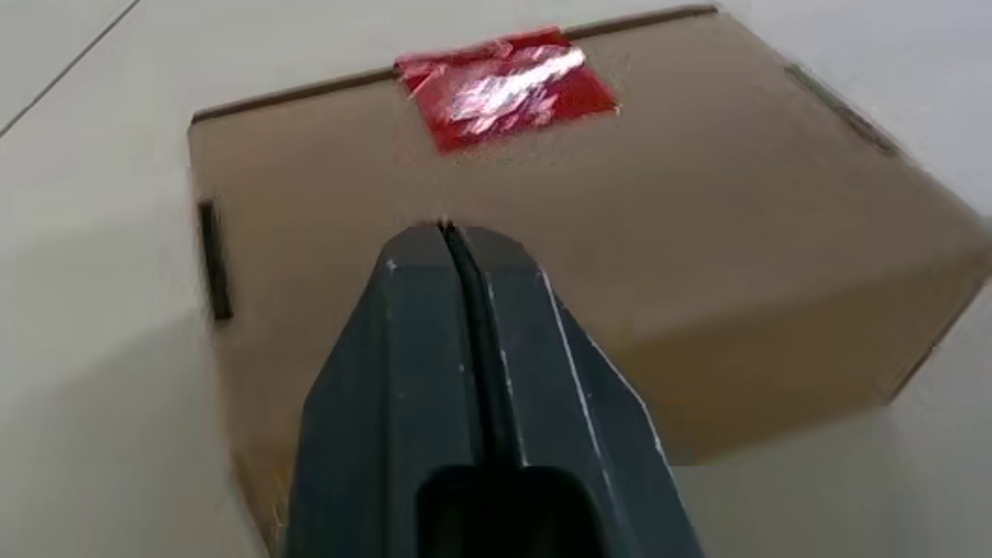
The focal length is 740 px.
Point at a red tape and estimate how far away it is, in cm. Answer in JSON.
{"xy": [506, 92], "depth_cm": 16.8}
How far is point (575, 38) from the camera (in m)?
0.182
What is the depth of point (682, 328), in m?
0.112
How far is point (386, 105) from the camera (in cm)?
16.8
